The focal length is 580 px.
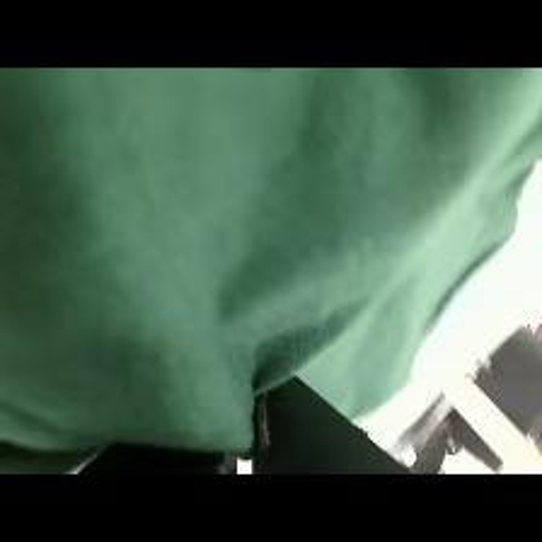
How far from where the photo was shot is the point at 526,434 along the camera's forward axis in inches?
21.18

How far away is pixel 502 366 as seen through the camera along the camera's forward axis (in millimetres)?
545

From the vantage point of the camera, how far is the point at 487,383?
54.8 cm

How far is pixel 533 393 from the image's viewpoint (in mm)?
539

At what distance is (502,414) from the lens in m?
0.54
